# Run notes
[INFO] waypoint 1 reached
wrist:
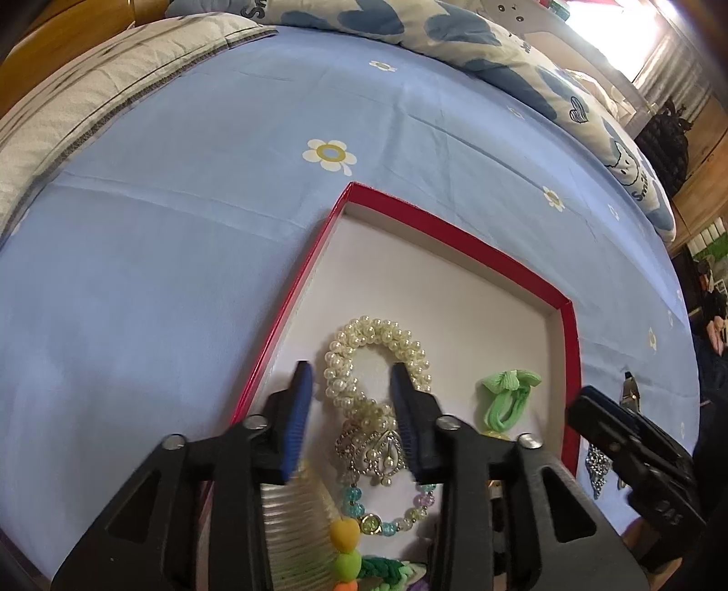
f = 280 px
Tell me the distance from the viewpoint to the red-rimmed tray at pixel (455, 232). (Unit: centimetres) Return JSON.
{"estimate_cm": 18.6}
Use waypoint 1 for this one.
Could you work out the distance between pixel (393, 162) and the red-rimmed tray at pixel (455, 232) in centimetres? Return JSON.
{"estimate_cm": 9.9}
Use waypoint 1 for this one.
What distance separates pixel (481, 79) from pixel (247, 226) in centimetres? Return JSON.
{"estimate_cm": 71.7}
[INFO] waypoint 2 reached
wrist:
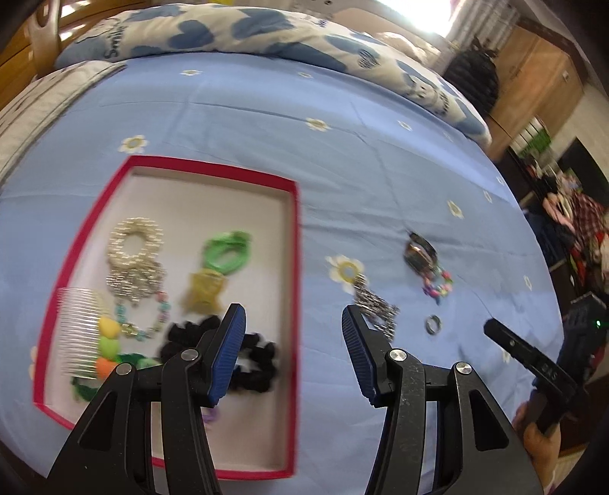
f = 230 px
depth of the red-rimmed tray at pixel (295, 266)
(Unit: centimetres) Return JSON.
{"estimate_cm": 21.0}
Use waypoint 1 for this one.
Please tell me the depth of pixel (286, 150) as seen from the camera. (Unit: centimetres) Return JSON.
{"estimate_cm": 20.9}
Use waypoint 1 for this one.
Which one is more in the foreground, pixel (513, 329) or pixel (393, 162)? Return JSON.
{"estimate": "pixel (513, 329)"}
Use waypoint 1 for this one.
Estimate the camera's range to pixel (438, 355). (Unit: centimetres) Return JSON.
{"estimate_cm": 16.3}
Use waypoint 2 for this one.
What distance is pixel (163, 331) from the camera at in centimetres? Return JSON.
{"estimate_cm": 16.2}
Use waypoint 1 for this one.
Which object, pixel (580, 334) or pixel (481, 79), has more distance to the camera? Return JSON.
{"estimate": "pixel (481, 79)"}
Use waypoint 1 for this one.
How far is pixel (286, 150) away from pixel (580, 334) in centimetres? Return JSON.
{"estimate_cm": 32.8}
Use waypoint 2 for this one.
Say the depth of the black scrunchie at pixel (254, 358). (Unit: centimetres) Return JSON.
{"estimate_cm": 16.2}
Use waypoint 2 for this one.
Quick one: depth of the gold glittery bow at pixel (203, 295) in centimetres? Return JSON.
{"estimate_cm": 17.1}
